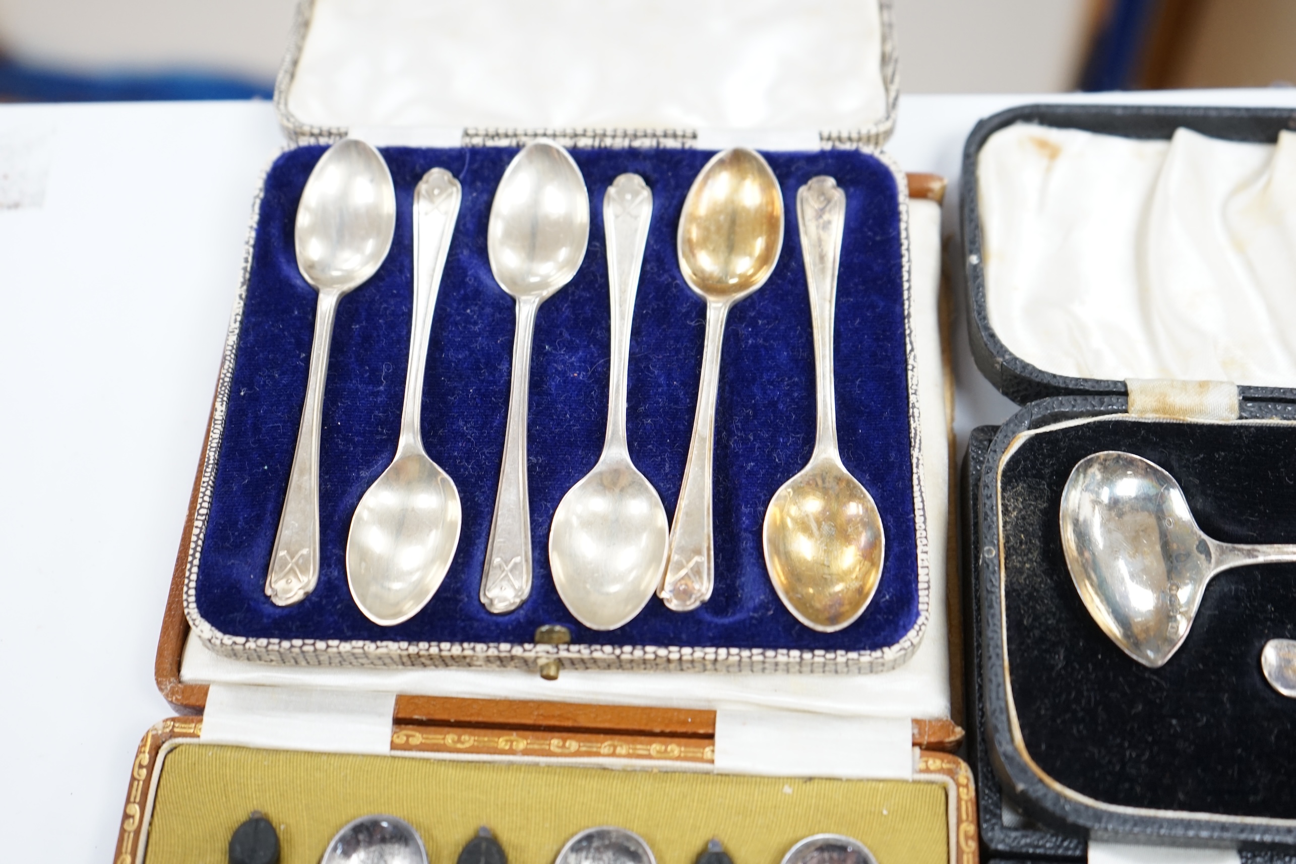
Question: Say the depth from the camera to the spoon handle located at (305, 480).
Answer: Approximately 0.278 m.

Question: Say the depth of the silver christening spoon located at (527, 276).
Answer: Approximately 0.299 m.

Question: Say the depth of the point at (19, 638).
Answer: Approximately 0.290 m.

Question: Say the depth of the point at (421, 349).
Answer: Approximately 0.291 m.

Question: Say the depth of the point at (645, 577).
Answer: Approximately 0.267 m.

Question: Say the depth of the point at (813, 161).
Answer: Approximately 0.310 m.

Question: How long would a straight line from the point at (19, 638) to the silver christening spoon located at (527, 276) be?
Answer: About 0.137 m.

